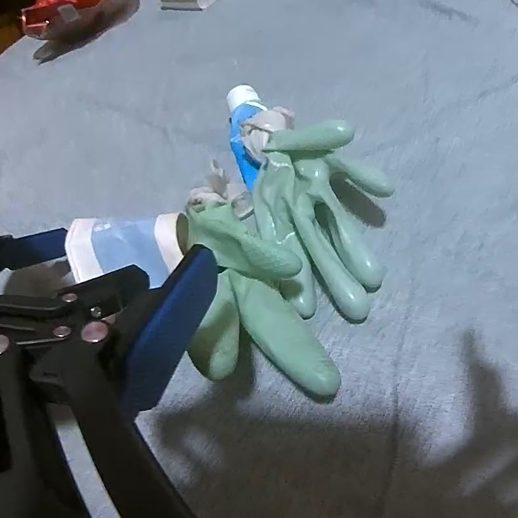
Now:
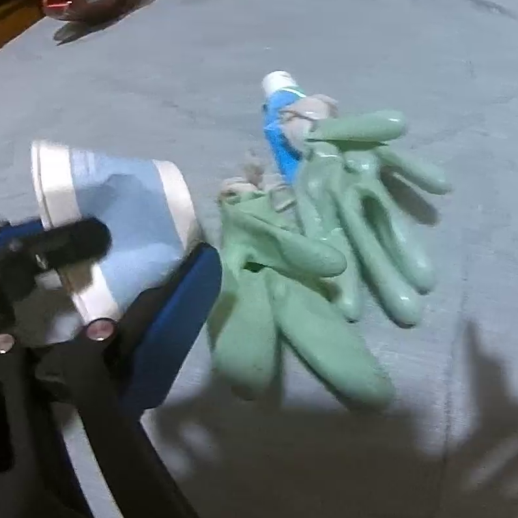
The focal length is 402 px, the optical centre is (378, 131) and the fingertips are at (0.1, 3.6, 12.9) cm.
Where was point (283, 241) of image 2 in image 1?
[245, 245]
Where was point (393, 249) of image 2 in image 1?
[341, 251]
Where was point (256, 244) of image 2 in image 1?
[220, 248]
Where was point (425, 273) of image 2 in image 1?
[372, 272]
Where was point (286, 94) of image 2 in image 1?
[249, 107]
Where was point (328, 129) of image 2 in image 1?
[281, 140]
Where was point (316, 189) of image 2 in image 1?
[271, 197]
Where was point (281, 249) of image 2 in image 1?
[244, 252]
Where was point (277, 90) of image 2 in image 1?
[241, 103]
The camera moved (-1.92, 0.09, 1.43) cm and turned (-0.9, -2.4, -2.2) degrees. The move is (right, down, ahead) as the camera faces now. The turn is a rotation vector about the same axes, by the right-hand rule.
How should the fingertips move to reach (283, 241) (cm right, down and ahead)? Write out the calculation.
Match in image 1: (245, 245)
Lens distortion: too large to triangulate
Estimated depth ~ 15.6 cm
Right of the camera ~ -3.9 cm
Down from the camera ~ 4.5 cm
From the fingertips = (right, down, depth) - fingertips = (-3.9, 4.5, 15.6) - (0.1, 3.6, 12.9) = (-4.0, 0.9, 2.7) cm
Between the fingers? no
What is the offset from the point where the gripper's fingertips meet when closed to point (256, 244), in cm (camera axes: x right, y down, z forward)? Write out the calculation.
Match in image 1: (220, 248)
Lens distortion: too large to triangulate
Estimated depth ~ 16.2 cm
Right of the camera ~ -5.2 cm
Down from the camera ~ 4.8 cm
From the fingertips = (right, down, depth) - fingertips = (-5.2, 4.8, 16.2) - (0.1, 3.6, 12.9) = (-5.3, 1.2, 3.3) cm
Between the fingers? no
